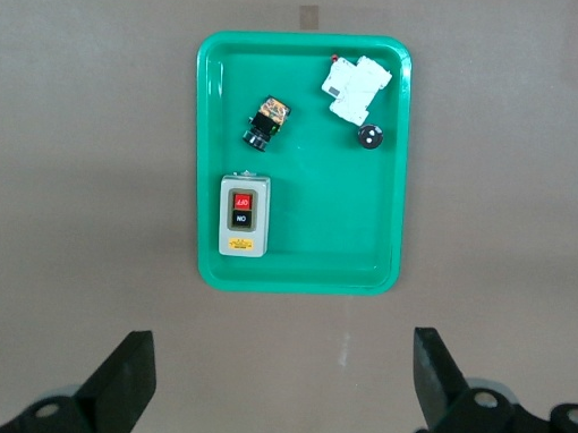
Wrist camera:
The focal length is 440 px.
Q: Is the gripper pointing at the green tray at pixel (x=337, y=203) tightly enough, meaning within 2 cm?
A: nope
